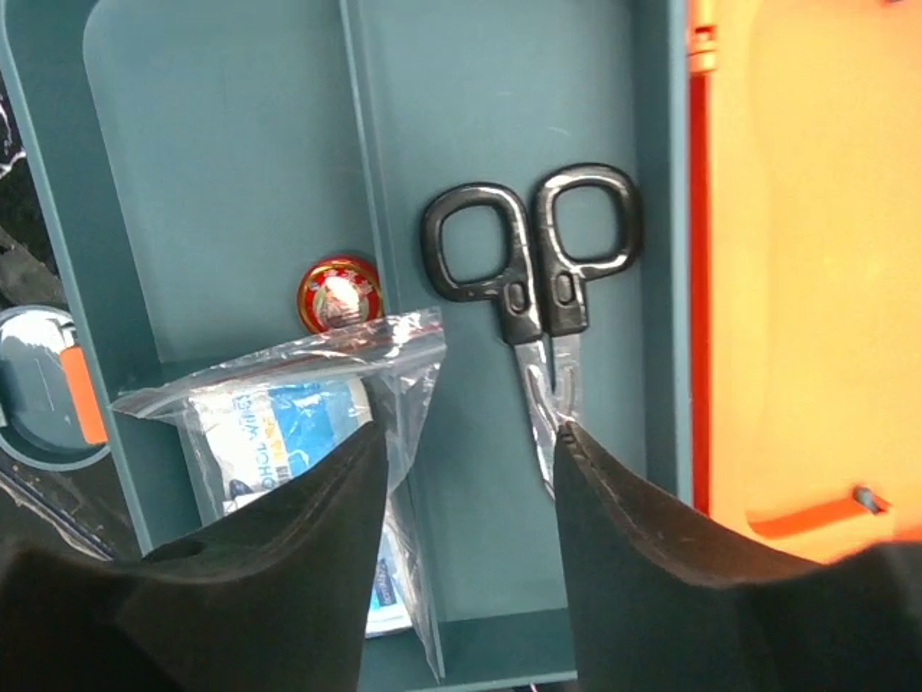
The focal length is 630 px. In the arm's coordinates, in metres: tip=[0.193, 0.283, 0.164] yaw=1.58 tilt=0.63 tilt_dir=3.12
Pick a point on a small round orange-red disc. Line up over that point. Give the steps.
Small round orange-red disc: pixel (337, 289)
Spot straight below the gripper: (465, 381)
Gap right in the image: about -0.036 m
Gap up in the image: about 0.030 m
Image right, in the arm's axes = (cos(yaw), sin(yaw)) = (cos(1.58), sin(1.58)) = (-0.009, 1.000)
Image up, in the arm's axes = (-sin(yaw), cos(yaw)) = (-1.000, -0.009)
Move = gap right * image right + gap up * image up = -0.036 * (-0.009, 1.000) + 0.030 * (-1.000, -0.009) = (-0.030, -0.036) m
New position = tip + move = (0.193, 0.283) + (-0.030, -0.036) = (0.163, 0.247) m
Length of the move = sqrt((-0.030)^2 + (-0.036)^2) = 0.047 m
Lined up before moving (within 0.02 m)? 0.047 >= 0.02, so no
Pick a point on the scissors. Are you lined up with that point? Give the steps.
Scissors: pixel (536, 287)
Spot straight below the gripper: (465, 381)
Gap right in the image: about 0.021 m
Gap up in the image: about 0.030 m
Image right, in the arm's axes = (cos(yaw), sin(yaw)) = (cos(1.58), sin(1.58)) = (-0.009, 1.000)
Image up, in the arm's axes = (-sin(yaw), cos(yaw)) = (-1.000, -0.009)
Move = gap right * image right + gap up * image up = 0.021 * (-0.009, 1.000) + 0.030 * (-1.000, -0.009) = (-0.030, 0.021) m
New position = tip + move = (0.193, 0.283) + (-0.030, 0.021) = (0.163, 0.304) m
Length of the move = sqrt((-0.030)^2 + 0.021^2) = 0.037 m
Lined up (within 0.02 m)? 0.037 >= 0.02, so no
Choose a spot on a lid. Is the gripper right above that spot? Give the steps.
Lid: pixel (28, 374)
Spot straight below the gripper: (465, 381)
Gap right in the image: about -0.123 m
Gap up in the image: about 0.007 m
Image right, in the arm's axes = (cos(yaw), sin(yaw)) = (cos(1.58), sin(1.58)) = (-0.009, 1.000)
Image up, in the arm's axes = (-sin(yaw), cos(yaw)) = (-1.000, -0.009)
Move = gap right * image right + gap up * image up = -0.123 * (-0.009, 1.000) + 0.007 * (-1.000, -0.009) = (-0.006, -0.123) m
New position = tip + move = (0.193, 0.283) + (-0.006, -0.123) = (0.187, 0.160) m
Length of the move = sqrt((-0.006)^2 + (-0.123)^2) = 0.123 m
Lined up (within 0.02 m)? 0.123 >= 0.02, so no
